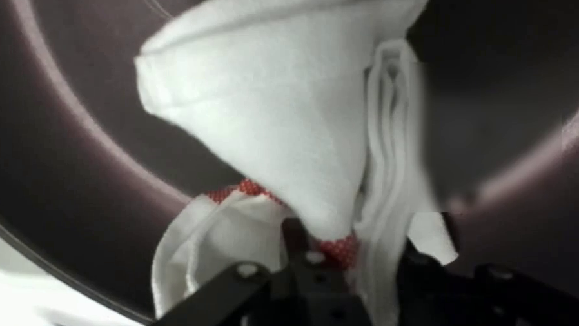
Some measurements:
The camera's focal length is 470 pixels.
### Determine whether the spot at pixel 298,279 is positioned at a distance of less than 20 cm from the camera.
yes

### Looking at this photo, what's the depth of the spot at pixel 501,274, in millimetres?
127 mm

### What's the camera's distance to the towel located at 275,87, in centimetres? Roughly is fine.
14 cm

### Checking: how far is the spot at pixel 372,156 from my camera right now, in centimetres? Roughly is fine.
15 cm

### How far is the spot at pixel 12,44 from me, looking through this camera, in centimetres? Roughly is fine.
20 cm

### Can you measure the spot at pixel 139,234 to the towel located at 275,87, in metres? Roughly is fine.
0.13 m

